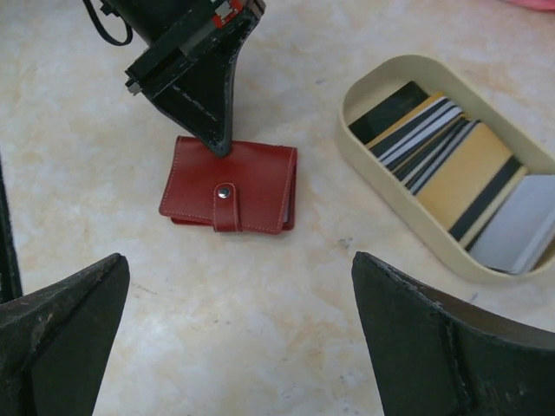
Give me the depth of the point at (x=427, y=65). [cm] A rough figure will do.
About 31 centimeters.
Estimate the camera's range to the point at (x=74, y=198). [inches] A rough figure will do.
About 13 inches.
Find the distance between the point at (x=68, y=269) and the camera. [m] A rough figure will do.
About 0.30 meters.
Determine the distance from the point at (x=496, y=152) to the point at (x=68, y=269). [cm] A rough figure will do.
About 36 centimeters.
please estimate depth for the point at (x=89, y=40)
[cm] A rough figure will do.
About 38 centimeters.
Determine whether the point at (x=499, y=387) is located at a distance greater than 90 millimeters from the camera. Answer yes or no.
No.
